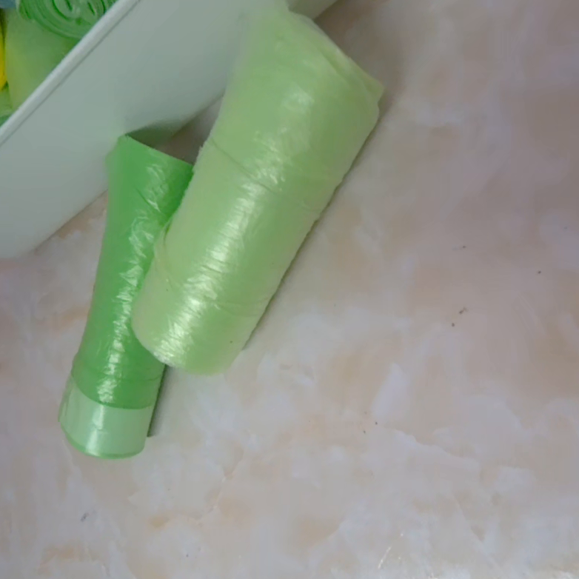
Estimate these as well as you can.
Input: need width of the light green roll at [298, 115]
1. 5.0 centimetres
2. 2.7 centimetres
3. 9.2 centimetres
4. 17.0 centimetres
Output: 1.
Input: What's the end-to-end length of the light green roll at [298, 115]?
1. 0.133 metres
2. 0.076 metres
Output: 1.
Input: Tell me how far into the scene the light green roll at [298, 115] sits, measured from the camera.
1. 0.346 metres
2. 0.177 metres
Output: 2.
